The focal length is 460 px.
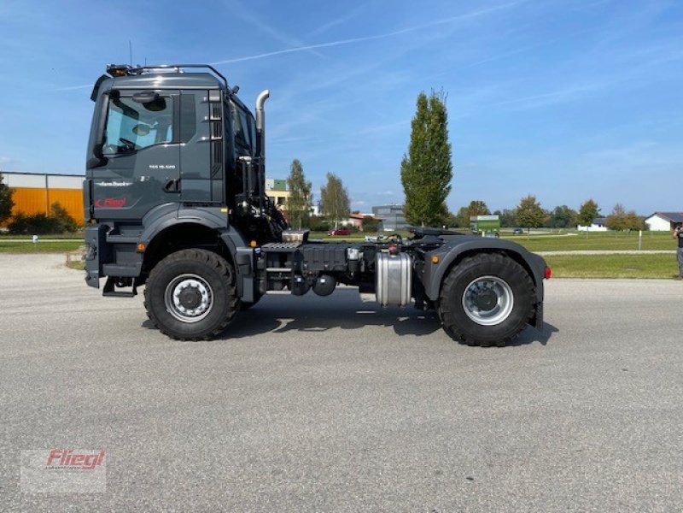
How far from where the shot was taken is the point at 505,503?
8.18ft

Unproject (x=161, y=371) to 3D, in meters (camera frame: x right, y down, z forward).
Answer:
(-1.82, 1.16, 4.63)

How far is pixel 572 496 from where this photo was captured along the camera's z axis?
100 inches

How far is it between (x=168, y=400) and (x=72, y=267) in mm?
14299

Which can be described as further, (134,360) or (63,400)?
(134,360)

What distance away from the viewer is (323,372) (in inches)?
181

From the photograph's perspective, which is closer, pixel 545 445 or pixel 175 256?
pixel 545 445

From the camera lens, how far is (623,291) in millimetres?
10297

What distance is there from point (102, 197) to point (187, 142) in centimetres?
132

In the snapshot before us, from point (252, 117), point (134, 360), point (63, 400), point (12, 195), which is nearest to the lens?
point (63, 400)

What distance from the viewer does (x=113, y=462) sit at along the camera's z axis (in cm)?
289

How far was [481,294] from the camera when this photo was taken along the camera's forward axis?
18.4 feet

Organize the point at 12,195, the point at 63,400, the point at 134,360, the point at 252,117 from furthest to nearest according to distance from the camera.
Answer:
the point at 12,195, the point at 252,117, the point at 134,360, the point at 63,400

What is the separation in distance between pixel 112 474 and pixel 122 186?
13.2 ft

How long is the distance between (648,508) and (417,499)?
1.21 meters

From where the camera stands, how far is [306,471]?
2.80 meters

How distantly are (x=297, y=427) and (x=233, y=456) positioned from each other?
55 cm

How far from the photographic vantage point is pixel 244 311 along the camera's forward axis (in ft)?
25.7

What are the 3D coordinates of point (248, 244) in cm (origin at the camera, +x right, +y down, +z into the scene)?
(-120, -16, 590)

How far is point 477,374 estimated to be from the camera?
4562 millimetres

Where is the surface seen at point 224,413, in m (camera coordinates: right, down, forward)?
(-0.92, 1.24, 3.63)

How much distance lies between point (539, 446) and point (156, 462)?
2.52 m

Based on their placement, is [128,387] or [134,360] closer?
[128,387]
